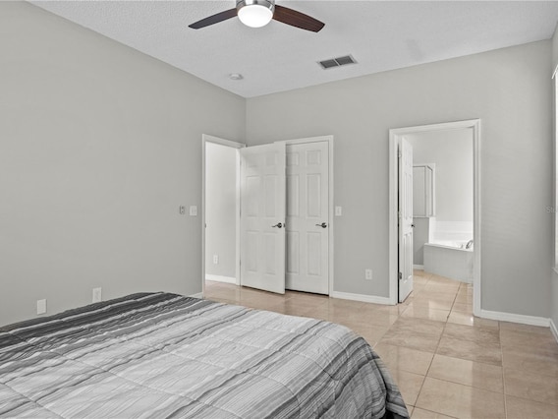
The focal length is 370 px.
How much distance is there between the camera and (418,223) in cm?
710

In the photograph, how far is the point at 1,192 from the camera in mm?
2712

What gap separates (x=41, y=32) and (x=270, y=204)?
10.2 feet

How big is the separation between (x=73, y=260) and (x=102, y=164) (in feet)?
3.02

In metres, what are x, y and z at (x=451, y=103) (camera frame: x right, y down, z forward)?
(1.90, -1.17, 4.17)

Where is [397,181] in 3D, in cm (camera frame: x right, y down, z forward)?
(141, -33, 448)

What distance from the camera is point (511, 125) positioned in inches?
152

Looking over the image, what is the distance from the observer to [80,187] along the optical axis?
3.27 metres

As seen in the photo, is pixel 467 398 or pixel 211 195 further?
pixel 211 195

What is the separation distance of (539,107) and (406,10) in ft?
5.79

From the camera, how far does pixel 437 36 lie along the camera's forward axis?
11.9 feet

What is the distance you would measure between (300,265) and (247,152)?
1.75m

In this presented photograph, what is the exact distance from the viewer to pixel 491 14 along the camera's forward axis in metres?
3.22

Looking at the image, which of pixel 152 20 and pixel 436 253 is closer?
pixel 152 20

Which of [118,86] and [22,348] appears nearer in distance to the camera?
[22,348]

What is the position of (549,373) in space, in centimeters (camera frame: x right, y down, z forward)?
(191, 116, 268)

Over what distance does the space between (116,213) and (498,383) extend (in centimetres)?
344

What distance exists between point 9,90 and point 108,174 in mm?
1034

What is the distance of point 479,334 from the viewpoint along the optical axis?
11.4 ft

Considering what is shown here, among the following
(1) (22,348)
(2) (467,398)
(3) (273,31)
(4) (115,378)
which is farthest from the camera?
(3) (273,31)

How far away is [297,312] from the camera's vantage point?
4.11m

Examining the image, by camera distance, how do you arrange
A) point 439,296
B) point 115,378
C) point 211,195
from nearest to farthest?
point 115,378 < point 439,296 < point 211,195

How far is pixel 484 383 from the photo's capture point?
254cm
